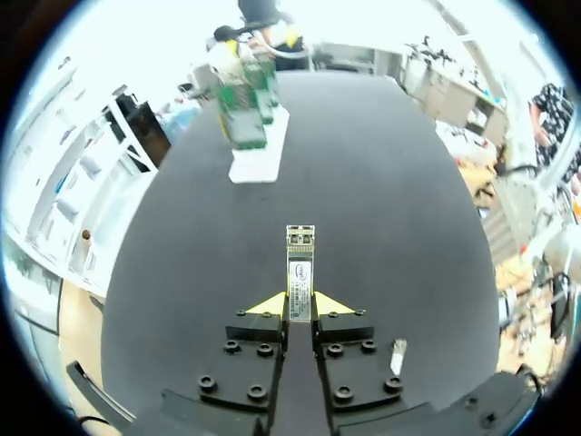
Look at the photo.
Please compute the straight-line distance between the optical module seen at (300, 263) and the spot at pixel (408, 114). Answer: ~538 millimetres.
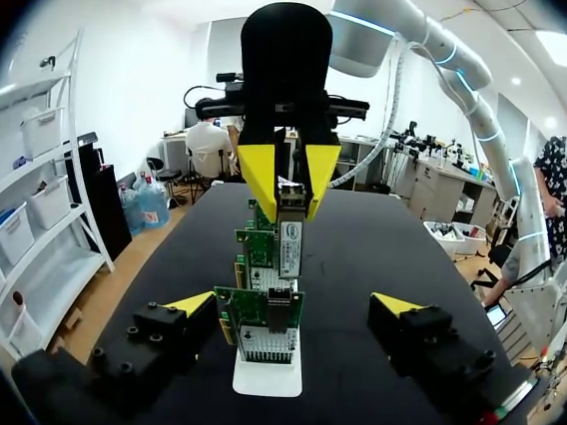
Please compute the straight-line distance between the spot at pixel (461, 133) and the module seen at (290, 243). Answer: ~3735 millimetres.
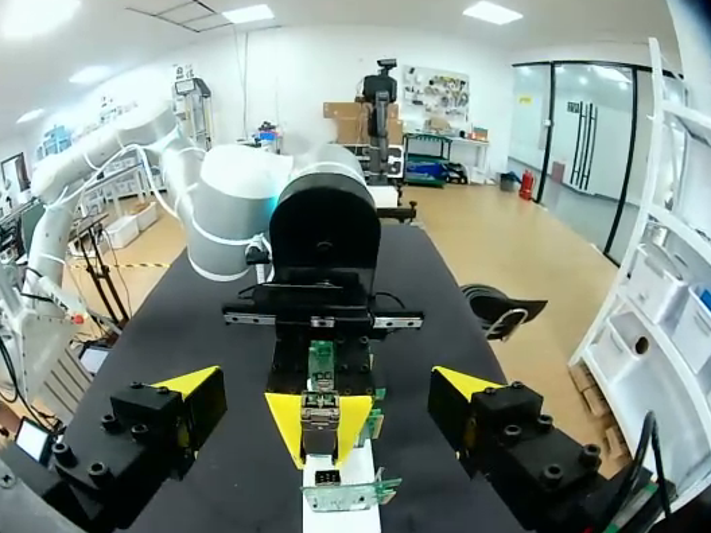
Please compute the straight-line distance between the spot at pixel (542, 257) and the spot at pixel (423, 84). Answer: ~2797 millimetres.
